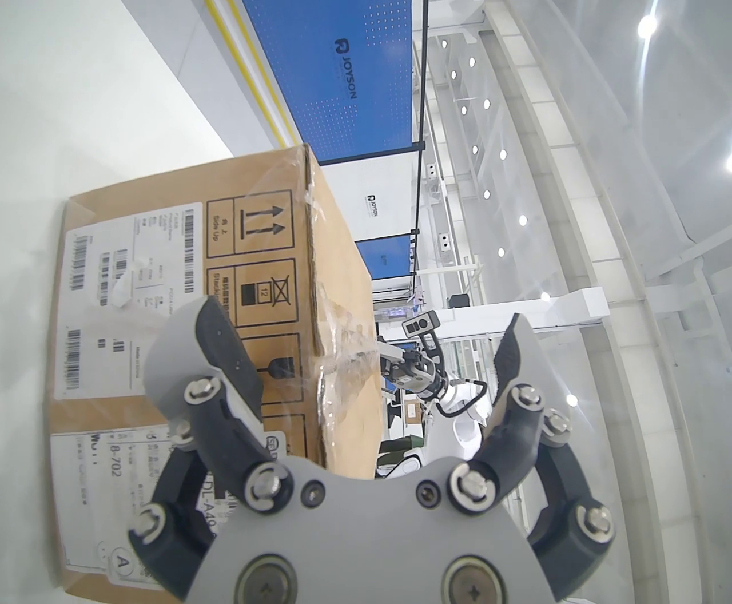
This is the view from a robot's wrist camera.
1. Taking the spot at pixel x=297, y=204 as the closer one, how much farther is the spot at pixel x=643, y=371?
Estimated 436.7 centimeters.
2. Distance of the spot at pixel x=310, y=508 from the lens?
It's roughly 5.8 centimeters from the lens.
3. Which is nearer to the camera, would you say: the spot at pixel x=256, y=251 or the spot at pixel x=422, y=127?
Going with the spot at pixel x=256, y=251.
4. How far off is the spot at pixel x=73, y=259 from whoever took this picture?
Maybe 16.0 centimeters.
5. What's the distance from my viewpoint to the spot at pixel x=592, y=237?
Depth: 532.1 centimeters.
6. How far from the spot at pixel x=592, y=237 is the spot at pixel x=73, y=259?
Around 703.3 centimeters, point to point.
